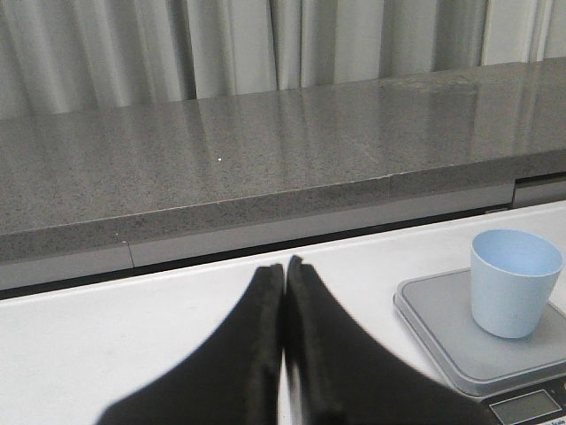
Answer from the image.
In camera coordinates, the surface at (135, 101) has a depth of 1112 millimeters.
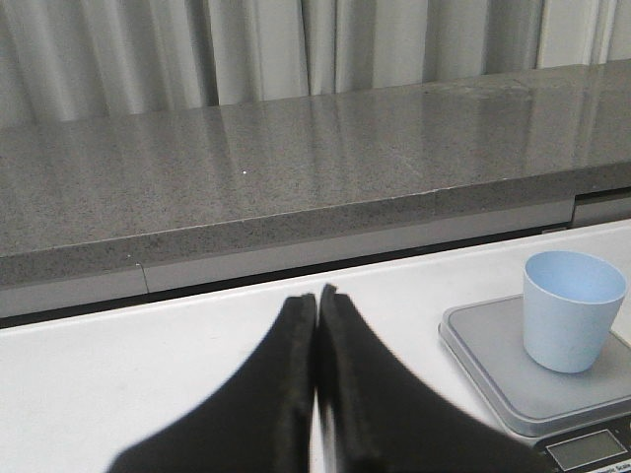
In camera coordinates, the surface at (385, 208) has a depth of 611 millimeters.
